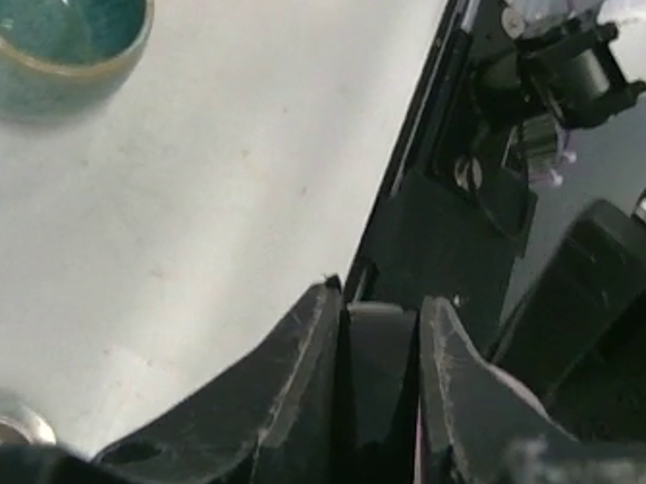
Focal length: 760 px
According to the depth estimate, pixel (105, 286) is 18 inches from the camera.
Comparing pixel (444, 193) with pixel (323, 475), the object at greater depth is pixel (444, 193).
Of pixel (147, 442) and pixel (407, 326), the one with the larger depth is pixel (407, 326).
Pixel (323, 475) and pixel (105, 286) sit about 14 inches from each other.
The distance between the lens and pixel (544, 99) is 22 inches.
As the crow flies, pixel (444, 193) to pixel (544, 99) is 4 inches.
